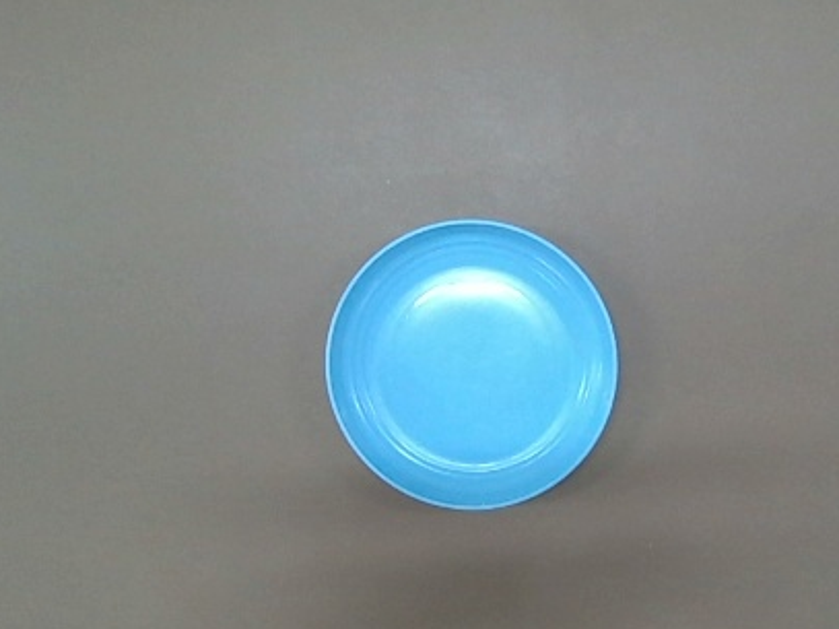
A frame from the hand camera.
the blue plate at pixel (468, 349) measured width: 19.6cm.
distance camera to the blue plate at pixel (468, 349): 55.6cm.
